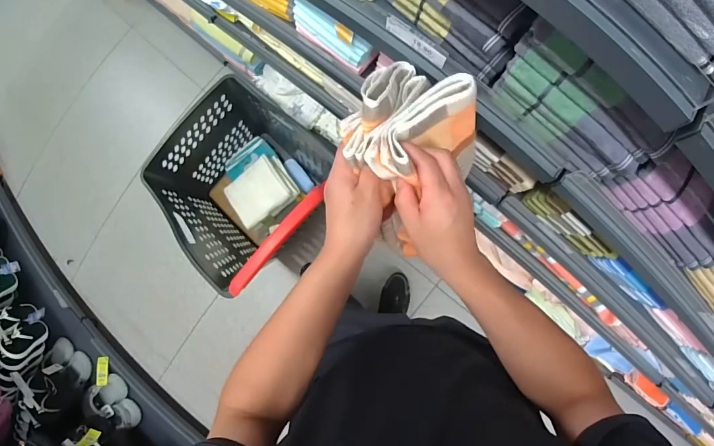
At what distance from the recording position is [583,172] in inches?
18.68

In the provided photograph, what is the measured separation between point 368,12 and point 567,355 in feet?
1.68

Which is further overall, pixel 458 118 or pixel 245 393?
pixel 458 118

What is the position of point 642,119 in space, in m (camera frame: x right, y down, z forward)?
(0.271, -0.104, 0.311)

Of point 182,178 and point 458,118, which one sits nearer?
point 458,118

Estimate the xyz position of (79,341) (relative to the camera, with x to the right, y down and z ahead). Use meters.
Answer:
(-1.271, 0.508, 1.457)

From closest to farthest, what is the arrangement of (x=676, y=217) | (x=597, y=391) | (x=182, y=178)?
(x=597, y=391)
(x=676, y=217)
(x=182, y=178)

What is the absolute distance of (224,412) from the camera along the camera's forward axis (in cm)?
37.0

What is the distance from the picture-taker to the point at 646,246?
19.91 inches

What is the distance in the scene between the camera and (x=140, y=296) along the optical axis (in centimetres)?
162.1

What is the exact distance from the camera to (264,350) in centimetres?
39.8

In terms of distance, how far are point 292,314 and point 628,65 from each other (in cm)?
38.2

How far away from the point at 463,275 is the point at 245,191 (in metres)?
1.09

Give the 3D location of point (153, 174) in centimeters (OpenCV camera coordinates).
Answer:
(-59.3, -14.1, 106.9)

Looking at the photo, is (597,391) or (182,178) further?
(182,178)

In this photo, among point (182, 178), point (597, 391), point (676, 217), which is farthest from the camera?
point (182, 178)

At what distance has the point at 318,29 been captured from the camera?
2.425 feet

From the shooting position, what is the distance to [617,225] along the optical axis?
20.55 inches

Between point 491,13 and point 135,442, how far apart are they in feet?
6.07

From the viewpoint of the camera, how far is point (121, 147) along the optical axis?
6.832 ft

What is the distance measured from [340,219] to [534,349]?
0.792 feet

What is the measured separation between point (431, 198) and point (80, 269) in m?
1.98

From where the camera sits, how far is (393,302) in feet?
4.81
